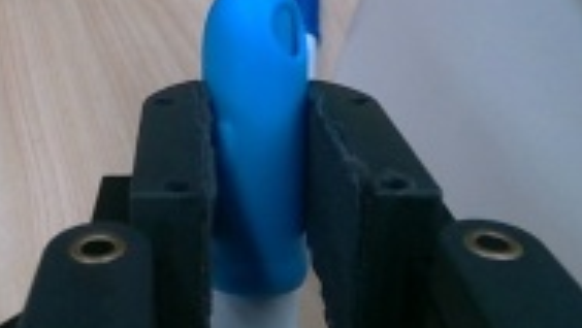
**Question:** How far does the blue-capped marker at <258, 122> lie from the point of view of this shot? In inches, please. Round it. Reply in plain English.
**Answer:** The range from the camera to the blue-capped marker at <258, 122> is 4 inches.

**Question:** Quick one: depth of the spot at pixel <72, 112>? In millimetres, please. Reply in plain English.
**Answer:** The camera is separated from the spot at pixel <72, 112> by 250 millimetres.

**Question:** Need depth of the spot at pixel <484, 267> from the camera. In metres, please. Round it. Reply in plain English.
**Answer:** The distance between the lens and the spot at pixel <484, 267> is 0.07 metres.

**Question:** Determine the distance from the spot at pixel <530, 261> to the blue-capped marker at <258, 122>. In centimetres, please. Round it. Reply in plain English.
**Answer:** The spot at pixel <530, 261> and the blue-capped marker at <258, 122> are 4 centimetres apart.

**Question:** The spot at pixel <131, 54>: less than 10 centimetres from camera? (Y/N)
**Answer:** N

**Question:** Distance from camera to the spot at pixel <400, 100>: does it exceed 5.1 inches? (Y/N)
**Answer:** Y

